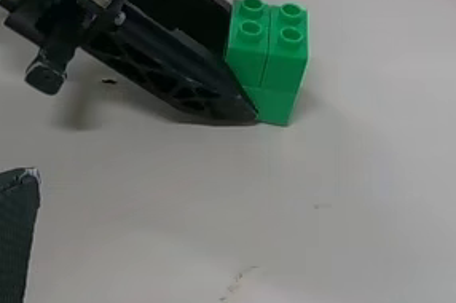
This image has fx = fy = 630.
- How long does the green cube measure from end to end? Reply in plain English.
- around 44 mm
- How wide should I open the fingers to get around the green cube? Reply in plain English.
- 29 mm
